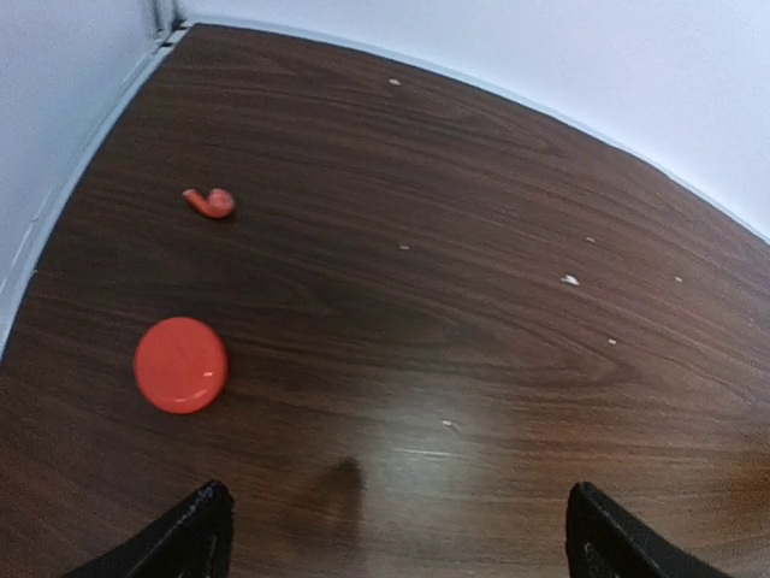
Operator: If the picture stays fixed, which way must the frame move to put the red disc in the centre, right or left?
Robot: left
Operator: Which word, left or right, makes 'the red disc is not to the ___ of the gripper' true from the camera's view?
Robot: right
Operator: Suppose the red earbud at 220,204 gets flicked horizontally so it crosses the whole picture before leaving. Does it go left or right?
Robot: right
